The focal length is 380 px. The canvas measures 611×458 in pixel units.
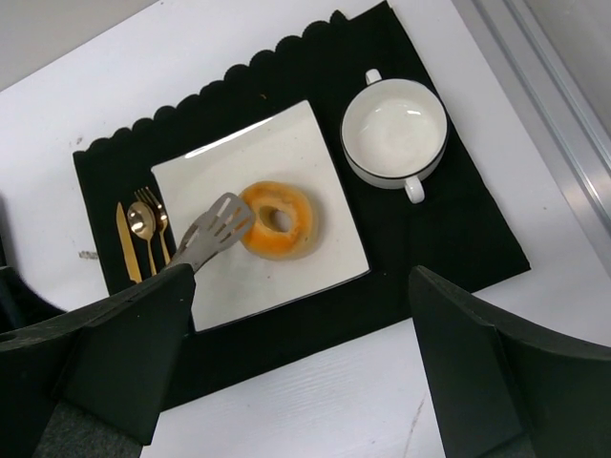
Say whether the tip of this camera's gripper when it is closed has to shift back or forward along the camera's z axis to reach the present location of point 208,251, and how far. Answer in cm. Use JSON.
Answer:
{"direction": "forward", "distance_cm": 20.9}

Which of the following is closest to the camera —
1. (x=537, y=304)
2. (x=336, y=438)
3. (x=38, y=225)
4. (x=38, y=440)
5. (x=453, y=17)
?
(x=38, y=440)

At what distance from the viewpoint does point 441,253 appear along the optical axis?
0.388 meters

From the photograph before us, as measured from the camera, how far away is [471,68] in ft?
1.369

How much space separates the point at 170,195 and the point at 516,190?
1.283 feet

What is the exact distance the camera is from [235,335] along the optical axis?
42.5cm

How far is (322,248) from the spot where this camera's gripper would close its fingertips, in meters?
0.260

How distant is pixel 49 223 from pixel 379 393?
49.1 cm

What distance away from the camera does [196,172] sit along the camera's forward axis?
0.456 meters

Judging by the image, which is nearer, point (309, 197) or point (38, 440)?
point (38, 440)

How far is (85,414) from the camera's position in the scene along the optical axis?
0.273 ft

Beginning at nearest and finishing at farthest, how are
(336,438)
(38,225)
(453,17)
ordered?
(336,438) < (453,17) < (38,225)

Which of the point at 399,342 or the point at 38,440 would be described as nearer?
the point at 38,440

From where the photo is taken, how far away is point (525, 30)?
0.409m

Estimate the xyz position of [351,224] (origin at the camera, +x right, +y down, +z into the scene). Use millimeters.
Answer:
(40, -2, 402)

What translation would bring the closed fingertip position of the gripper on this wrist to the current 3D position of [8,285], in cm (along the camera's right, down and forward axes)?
(-17.9, 1.7, 7.5)

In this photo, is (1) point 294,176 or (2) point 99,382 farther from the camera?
(1) point 294,176

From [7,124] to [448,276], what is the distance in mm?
661

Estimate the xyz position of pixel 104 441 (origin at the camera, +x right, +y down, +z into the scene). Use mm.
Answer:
(-51, 53, 91)

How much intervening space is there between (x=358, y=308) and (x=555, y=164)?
0.830ft

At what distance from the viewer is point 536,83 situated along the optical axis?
399mm

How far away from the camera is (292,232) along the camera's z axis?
38.4 cm

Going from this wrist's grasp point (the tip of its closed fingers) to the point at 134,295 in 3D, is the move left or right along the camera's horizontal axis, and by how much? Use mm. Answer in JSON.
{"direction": "left", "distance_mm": 47}

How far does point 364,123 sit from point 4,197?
0.531 meters

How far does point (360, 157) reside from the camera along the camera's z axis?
40.5 centimetres

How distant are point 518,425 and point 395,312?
330 millimetres

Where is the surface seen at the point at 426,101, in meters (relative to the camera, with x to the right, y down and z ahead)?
(0.113, -0.125, 0.375)
